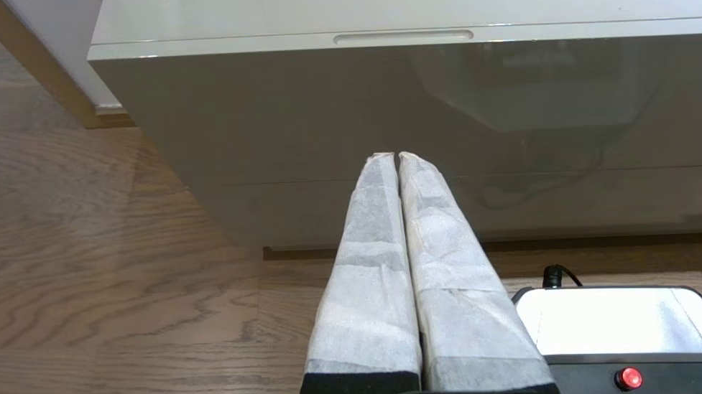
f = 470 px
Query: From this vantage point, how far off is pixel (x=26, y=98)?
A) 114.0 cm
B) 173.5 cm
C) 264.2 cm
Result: A
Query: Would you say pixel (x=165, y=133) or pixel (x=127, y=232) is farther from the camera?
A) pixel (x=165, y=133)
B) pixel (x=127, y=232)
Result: B
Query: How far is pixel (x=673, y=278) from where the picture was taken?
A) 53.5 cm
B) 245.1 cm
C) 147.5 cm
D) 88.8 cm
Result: D
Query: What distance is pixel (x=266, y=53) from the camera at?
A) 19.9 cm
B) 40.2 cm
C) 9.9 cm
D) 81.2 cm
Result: B
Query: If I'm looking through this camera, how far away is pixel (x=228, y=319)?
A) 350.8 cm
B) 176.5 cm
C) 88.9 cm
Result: C
